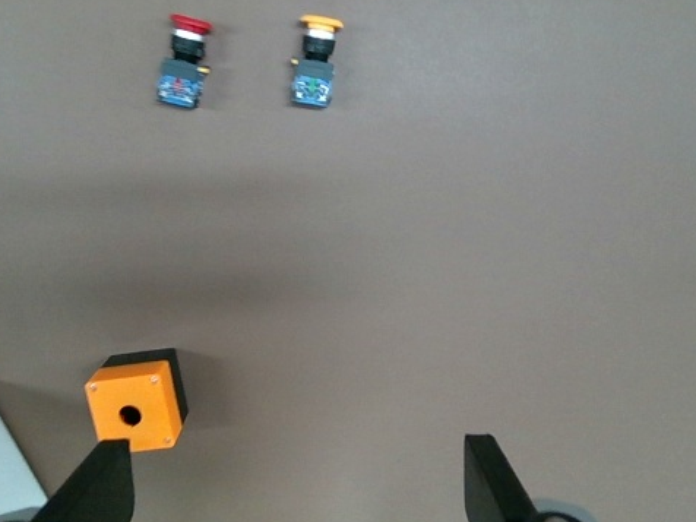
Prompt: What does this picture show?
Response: A view from a robot's gripper looks down on a plain grey surface holding two push-button parts and a box with a hole in its face.

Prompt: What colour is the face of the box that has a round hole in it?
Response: Orange

Prompt: Length of the straight line joining the red-capped button seen at x=184, y=62 and the spot at pixel x=211, y=357 in cm? A rough figure will do.
Response: 29 centimetres.

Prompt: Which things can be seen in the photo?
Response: Two push-button switches, a box with a round hole, and two dark gripper fingers are in view.

